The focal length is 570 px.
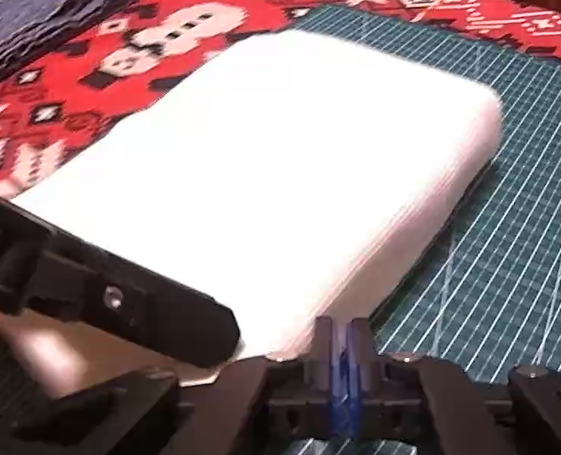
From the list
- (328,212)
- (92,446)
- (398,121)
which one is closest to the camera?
(92,446)

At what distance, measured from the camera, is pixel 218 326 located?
0.520ft

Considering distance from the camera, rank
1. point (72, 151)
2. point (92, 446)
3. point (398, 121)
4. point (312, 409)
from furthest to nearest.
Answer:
1. point (72, 151)
2. point (398, 121)
3. point (312, 409)
4. point (92, 446)

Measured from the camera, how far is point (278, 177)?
214 millimetres

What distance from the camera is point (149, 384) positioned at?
0.274 feet

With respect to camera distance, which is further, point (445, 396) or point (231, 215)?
point (231, 215)

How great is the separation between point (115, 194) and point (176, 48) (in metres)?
0.227

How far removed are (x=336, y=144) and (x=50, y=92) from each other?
0.255 metres

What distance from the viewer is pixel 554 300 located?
0.691 ft

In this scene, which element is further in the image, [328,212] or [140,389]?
[328,212]

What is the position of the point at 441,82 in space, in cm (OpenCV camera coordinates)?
(7.3, -6.6, 24.8)

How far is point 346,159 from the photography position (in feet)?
0.711

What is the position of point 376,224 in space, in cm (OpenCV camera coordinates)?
(3.3, -0.1, 19.4)

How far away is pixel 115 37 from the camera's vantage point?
438mm

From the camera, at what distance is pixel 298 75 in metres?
0.261

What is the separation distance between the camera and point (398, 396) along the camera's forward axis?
0.330ft

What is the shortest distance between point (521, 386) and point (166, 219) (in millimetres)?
148

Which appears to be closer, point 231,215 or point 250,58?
point 231,215

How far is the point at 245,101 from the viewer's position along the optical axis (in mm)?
252

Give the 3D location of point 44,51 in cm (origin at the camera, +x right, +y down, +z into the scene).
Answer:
(-20.0, -14.3, 43.5)

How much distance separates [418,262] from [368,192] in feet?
0.161
